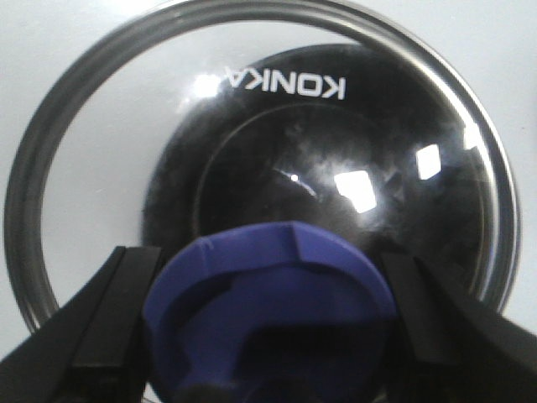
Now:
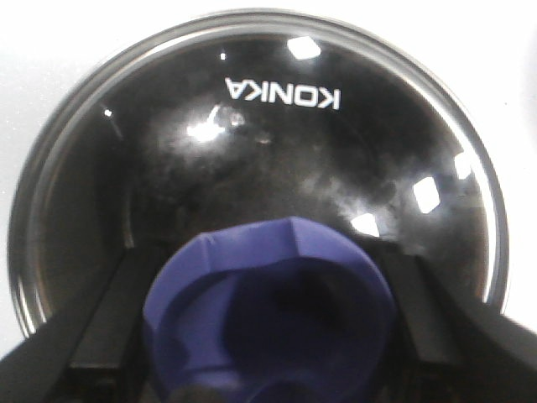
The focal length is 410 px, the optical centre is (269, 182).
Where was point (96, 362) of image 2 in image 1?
on the gripper
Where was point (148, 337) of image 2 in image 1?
on the gripper
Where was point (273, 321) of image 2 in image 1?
moved
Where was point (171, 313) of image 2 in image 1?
on the gripper
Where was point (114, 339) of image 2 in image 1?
on the gripper
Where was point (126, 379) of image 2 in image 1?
on the gripper
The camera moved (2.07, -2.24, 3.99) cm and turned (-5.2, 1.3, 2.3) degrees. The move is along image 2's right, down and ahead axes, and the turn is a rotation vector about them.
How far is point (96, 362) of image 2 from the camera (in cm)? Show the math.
Same point in image 1: it moves with the camera, so can't triangulate
Estimated depth: about 7.1 cm
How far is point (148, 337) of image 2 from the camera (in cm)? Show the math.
Same point in image 1: it moves with the camera, so can't triangulate
Estimated depth: about 8.5 cm
